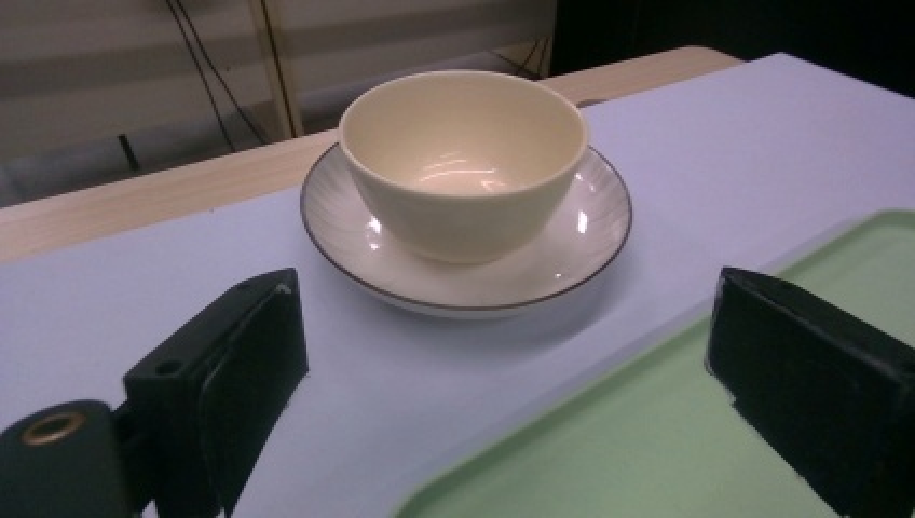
The cream bowl — how wide is it in reality?
a. 17.0 cm
b. 9.7 cm
b. 9.7 cm
Distance between the white saucer at column 490, row 290 and the pale green tray at column 644, row 450 please
a. 15.1 cm
b. 6.4 cm
c. 9.9 cm
c. 9.9 cm
Tell me the distance from the viewpoint to the cream bowl.
a. 16.5 cm
b. 28.7 cm
b. 28.7 cm
